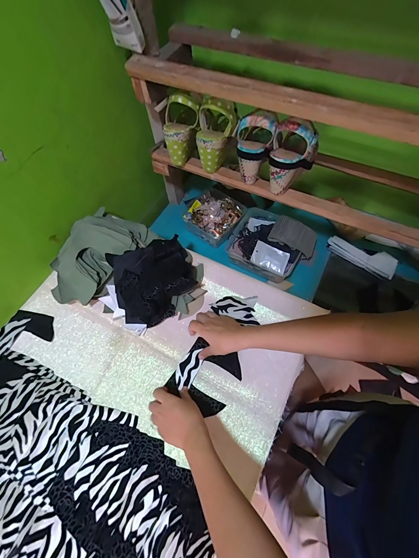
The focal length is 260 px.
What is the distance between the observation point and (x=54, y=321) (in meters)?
0.58

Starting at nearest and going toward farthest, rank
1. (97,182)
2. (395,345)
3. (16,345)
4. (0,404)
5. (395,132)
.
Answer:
(395,345) < (395,132) < (0,404) < (16,345) < (97,182)

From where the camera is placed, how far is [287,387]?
511mm

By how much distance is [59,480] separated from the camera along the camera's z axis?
43.3 centimetres

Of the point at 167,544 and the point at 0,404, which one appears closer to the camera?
the point at 167,544

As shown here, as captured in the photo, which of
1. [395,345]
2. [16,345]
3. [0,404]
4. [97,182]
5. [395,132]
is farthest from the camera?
[97,182]

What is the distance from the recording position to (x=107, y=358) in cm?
54.3

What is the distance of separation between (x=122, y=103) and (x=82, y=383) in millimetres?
661

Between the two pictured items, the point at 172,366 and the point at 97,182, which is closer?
the point at 172,366

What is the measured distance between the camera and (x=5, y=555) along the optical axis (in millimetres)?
390

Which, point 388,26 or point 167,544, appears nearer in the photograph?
point 167,544

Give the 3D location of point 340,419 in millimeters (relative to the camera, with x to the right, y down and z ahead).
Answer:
(255, 274, 501)

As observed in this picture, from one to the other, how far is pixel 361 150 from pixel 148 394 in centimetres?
84.1

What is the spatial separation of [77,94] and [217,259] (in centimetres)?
51.7

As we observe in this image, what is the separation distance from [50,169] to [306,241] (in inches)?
25.23

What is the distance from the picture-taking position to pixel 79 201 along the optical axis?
2.143 feet

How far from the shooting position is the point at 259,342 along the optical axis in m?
0.44

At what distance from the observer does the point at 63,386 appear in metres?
0.51

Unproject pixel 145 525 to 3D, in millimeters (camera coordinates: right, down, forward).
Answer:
(-101, 390, 407)

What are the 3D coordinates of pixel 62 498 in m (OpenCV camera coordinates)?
(-0.240, 0.358, 0.420)

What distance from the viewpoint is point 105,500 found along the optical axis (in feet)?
1.38

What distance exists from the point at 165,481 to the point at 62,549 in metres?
0.17

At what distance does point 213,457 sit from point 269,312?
0.30 metres
